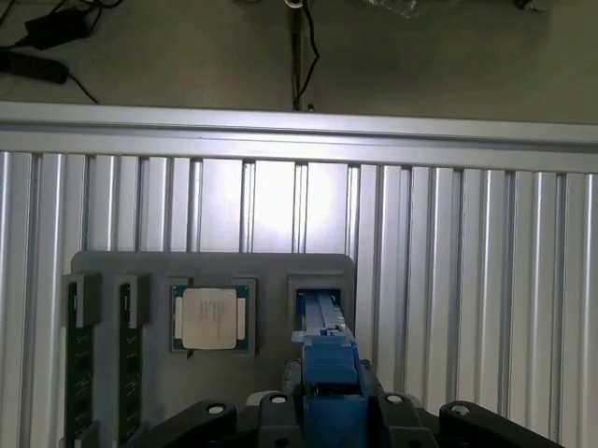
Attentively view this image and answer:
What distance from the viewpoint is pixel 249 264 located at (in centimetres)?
26.6

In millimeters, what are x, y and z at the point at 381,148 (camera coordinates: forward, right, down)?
(281, 64, -61)

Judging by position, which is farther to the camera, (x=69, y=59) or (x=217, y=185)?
(x=69, y=59)

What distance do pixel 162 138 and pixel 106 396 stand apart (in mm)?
192

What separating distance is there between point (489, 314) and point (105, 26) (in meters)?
1.307

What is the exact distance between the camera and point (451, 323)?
27.9 centimetres

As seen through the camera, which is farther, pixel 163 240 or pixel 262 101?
pixel 262 101

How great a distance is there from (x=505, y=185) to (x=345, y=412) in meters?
0.251

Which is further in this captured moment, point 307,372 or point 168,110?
point 168,110

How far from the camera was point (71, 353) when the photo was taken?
0.792 feet

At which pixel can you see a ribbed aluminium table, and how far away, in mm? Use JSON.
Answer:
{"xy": [448, 242], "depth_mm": 280}

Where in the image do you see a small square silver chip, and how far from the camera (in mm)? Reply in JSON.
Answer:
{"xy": [209, 319], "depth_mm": 250}

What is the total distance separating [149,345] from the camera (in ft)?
0.865

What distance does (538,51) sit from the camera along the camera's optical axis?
45.21 inches

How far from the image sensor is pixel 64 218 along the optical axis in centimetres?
27.4

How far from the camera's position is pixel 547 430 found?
0.913ft

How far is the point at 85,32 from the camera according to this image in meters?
1.096

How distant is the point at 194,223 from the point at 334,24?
3.520 ft

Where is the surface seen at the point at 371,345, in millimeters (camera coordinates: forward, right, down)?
(277, 55, 89)
